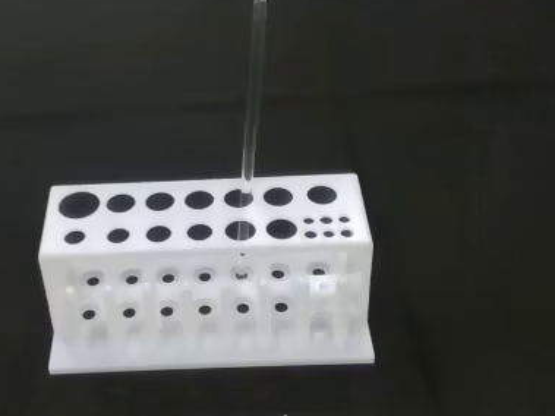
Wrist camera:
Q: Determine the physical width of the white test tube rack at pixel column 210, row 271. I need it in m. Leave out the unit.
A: 0.132
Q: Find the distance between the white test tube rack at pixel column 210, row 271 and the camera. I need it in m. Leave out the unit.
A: 0.622
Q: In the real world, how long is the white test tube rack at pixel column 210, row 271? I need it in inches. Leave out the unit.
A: 9.0
